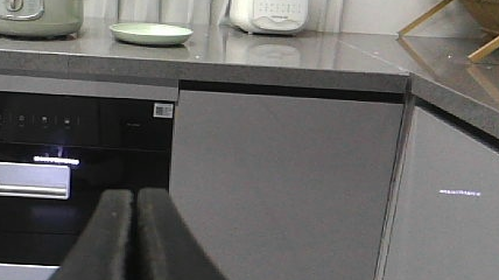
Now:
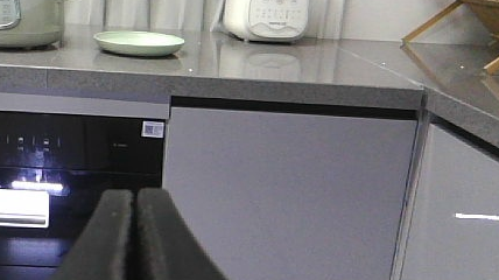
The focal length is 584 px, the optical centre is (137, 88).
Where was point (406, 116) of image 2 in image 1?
[393, 99]
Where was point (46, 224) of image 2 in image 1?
[66, 196]
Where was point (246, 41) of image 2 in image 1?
[250, 33]
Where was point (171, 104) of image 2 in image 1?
[180, 87]
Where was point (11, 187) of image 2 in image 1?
[35, 161]
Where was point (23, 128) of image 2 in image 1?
[47, 109]
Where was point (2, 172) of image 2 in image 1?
[27, 148]
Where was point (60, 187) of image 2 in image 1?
[78, 162]
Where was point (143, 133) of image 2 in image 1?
[155, 114]
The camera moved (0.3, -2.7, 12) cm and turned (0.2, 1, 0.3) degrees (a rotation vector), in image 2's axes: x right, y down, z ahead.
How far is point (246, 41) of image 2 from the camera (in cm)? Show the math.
Same point in image 1: (250, 33)
Lens distortion: small
With the camera's turn undone = (250, 33) rotated by (-0.2, -1, -0.3) degrees = (239, 35)
Disparity in x = 239 - 246 = -7 px, too small to triangulate
Depth ≈ 150.3 cm
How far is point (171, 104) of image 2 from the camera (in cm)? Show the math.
Same point in image 1: (180, 87)
Lens distortion: small
With the camera's turn undone = (180, 87) rotated by (-0.2, -1, -0.3) degrees = (170, 89)
Disparity in y = 89 - 104 = -15 px
Pixels from centre = 89 - 88 = 1 px
Depth = (focal length * move down - pixels from centre * move ahead) / disparity = (584 * (-2.7) - 1 * 12) / (-15) = (-1576.8 - 12) / (-15) = -1588.8 / (-15) = 105.9 cm
